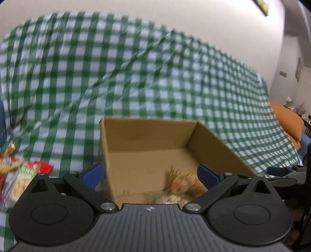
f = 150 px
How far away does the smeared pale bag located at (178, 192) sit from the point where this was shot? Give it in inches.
11.2
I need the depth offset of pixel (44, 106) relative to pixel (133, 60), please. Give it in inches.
-4.3
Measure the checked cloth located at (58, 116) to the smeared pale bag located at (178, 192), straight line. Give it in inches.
16.1
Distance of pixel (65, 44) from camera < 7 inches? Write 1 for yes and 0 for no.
0
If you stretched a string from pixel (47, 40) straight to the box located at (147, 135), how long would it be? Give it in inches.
19.8
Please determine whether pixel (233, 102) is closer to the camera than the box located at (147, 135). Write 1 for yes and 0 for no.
0
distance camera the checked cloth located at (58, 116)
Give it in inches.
15.4
